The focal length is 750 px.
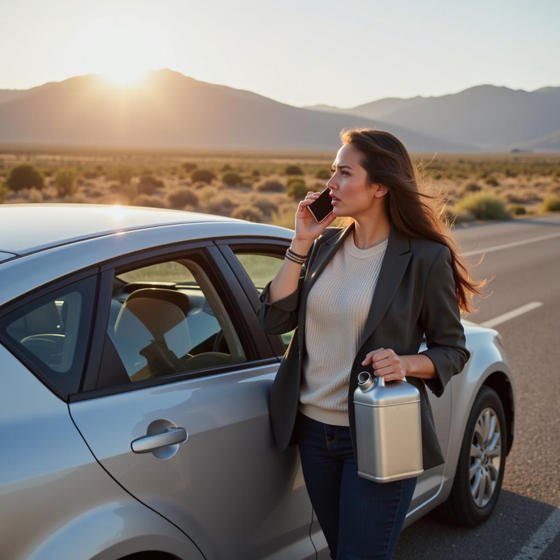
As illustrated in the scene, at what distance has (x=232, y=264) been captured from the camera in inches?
107

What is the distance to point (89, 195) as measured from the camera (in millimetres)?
35375

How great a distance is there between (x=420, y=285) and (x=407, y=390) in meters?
0.43

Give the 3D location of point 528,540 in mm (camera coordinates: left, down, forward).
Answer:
(-1234, 1293, 3709)

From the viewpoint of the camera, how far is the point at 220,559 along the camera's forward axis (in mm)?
2359

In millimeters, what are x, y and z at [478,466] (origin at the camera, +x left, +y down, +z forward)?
(-993, 932, 3742)

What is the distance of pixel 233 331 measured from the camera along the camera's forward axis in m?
2.74

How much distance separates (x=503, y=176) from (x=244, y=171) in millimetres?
24863

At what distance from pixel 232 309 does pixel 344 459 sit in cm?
66

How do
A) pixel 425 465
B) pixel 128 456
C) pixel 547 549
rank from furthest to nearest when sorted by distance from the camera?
pixel 547 549
pixel 425 465
pixel 128 456

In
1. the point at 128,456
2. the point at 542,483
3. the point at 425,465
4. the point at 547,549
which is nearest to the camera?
the point at 128,456

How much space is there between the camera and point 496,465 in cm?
393

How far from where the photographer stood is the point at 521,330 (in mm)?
8430

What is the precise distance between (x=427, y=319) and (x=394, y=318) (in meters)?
0.14

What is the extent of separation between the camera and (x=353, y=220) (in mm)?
2705

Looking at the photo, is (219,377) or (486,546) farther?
(486,546)

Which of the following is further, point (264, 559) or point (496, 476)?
point (496, 476)

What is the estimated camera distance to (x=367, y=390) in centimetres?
214

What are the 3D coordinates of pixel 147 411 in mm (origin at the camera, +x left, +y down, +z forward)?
(382, 379, 2154)

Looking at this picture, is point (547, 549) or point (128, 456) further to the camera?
point (547, 549)

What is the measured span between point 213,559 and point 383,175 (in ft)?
4.43

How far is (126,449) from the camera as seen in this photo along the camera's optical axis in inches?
80.0

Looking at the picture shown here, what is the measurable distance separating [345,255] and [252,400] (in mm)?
597
